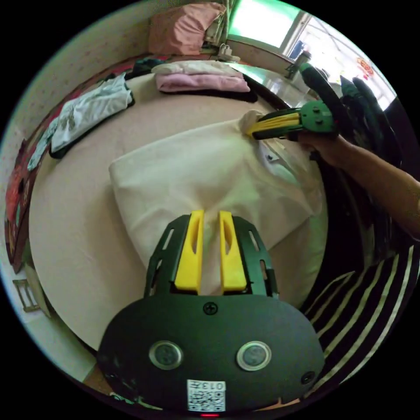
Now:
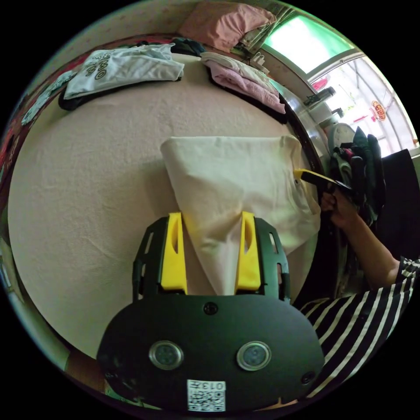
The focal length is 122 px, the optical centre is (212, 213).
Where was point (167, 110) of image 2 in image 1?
[121, 137]
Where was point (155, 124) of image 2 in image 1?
[113, 152]
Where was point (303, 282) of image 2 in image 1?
[313, 281]
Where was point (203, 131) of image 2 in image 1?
[149, 142]
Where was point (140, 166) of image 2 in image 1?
[103, 189]
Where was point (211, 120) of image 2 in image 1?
[159, 129]
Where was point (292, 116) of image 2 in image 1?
[261, 91]
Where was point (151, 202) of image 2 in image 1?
[110, 215]
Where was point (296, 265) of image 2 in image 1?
[294, 262]
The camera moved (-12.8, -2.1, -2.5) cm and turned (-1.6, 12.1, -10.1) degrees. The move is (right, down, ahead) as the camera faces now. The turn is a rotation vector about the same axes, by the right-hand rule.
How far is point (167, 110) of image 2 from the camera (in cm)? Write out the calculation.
Same point in image 1: (121, 137)
Lens distortion: too large to triangulate
Depth ≈ 18.0 cm
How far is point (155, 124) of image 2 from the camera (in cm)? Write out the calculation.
Same point in image 1: (113, 152)
Lens distortion: too large to triangulate
Depth ≈ 17.0 cm
